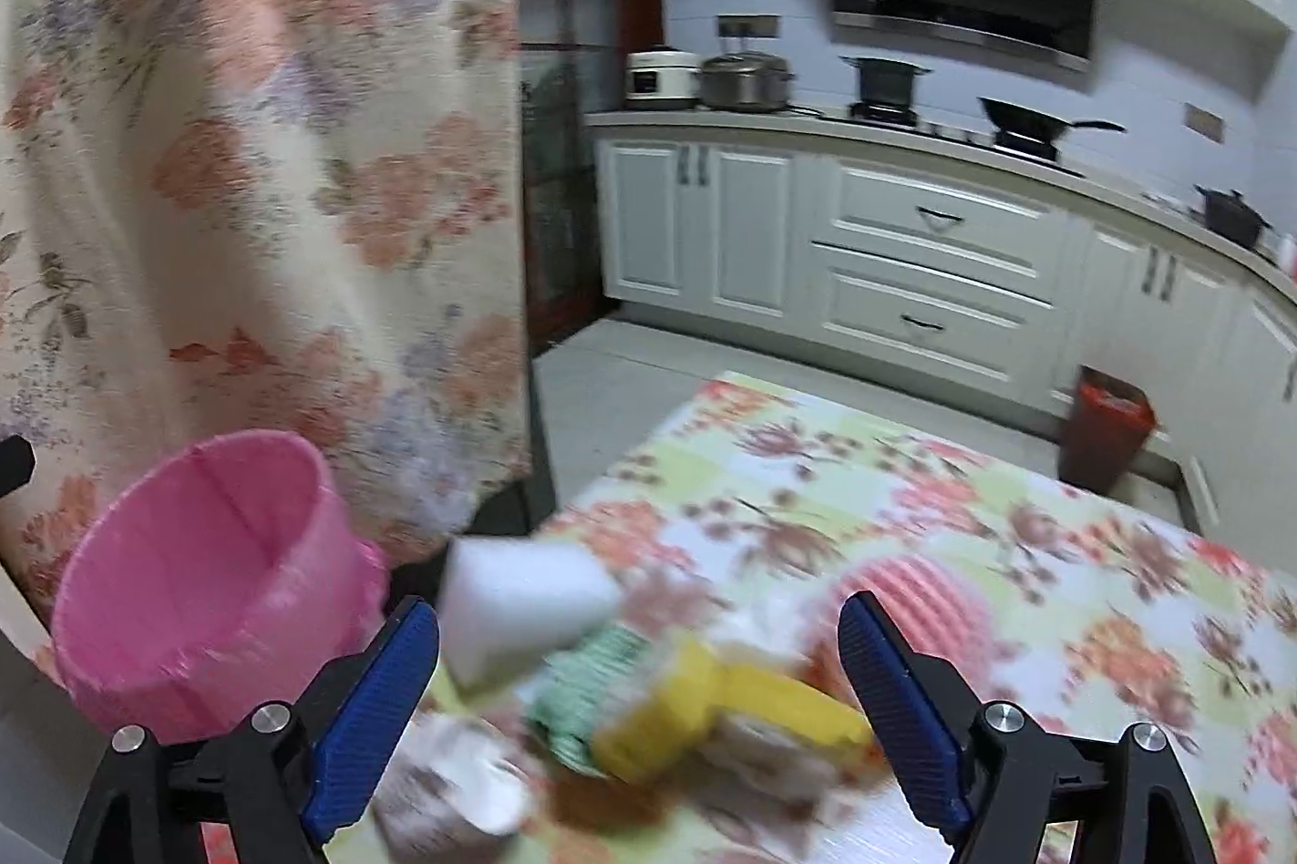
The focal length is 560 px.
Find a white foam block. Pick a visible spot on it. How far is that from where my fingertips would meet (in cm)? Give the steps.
Where the fingertips would meet: at (644, 610), depth ≈ 12.9 cm
White foam block: at (511, 600), depth ≈ 26.5 cm
Forward = object depth − fingertip depth = 26.5 − 12.9 = 13.6 cm
Right of the fingertips ≈ -6.4 cm
Down from the fingertips ≈ 3.4 cm
Total distance = √(forward² + right² + down²) = √(13.6² + (-6.4)² + 3.4²) = 15.4 cm
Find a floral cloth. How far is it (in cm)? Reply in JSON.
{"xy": [213, 163], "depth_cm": 27.3}
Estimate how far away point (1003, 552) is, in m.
0.325
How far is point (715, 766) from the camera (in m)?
0.235
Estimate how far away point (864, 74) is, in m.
1.319
